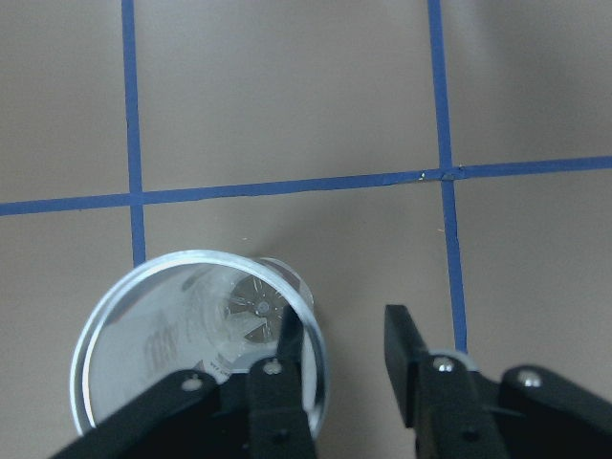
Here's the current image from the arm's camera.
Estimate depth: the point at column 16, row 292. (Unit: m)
0.35 metres

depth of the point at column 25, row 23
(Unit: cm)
36 centimetres

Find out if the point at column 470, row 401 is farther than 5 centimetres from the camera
Yes

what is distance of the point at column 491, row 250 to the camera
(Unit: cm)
35 centimetres

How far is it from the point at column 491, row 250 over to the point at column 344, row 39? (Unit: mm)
204 millimetres

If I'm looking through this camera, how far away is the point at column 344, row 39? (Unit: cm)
36 centimetres

